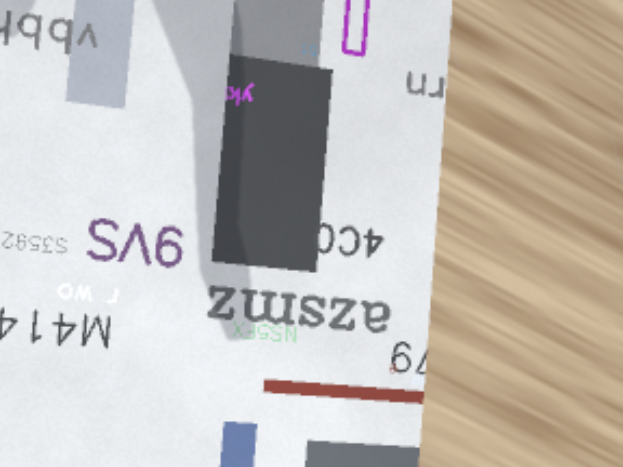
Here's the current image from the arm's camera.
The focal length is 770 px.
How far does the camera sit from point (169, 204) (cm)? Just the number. 17.9
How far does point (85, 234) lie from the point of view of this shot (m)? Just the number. 0.171
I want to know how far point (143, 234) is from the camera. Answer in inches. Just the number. 6.9
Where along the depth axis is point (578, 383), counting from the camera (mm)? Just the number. 215
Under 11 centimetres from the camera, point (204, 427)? No
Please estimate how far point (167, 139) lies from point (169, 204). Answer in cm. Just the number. 1.5
